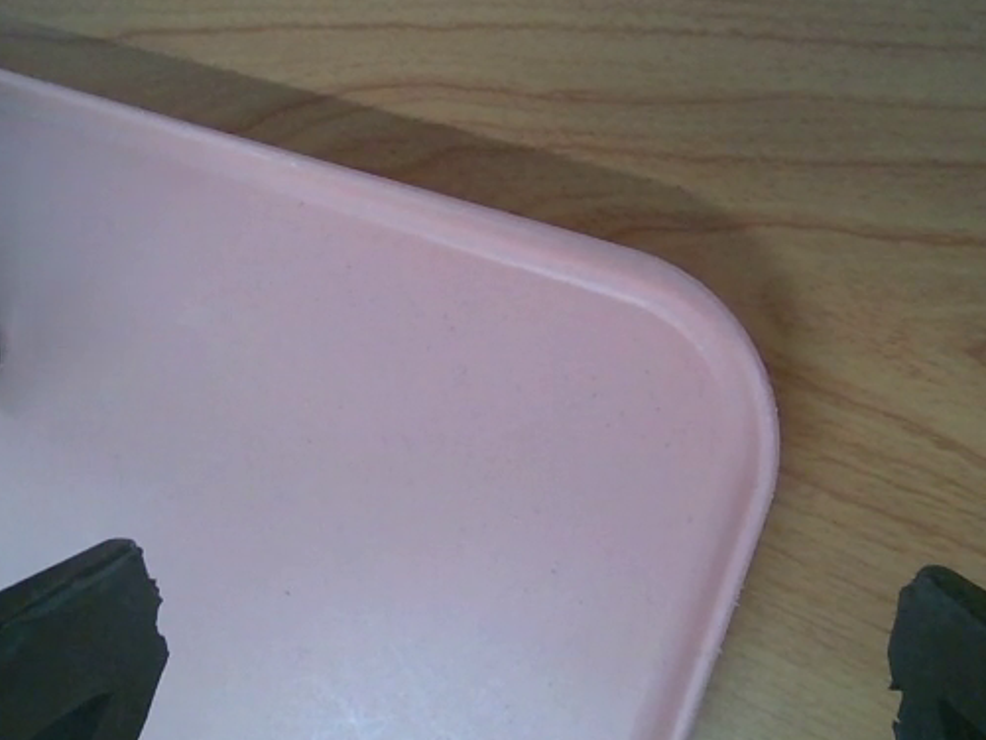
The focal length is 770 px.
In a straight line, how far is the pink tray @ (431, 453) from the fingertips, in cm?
approx 7.2 centimeters
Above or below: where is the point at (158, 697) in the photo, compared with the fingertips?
below
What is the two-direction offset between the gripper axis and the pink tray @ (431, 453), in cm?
2.1 centimeters left, 2.4 centimeters down
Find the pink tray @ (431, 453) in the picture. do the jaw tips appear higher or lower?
lower
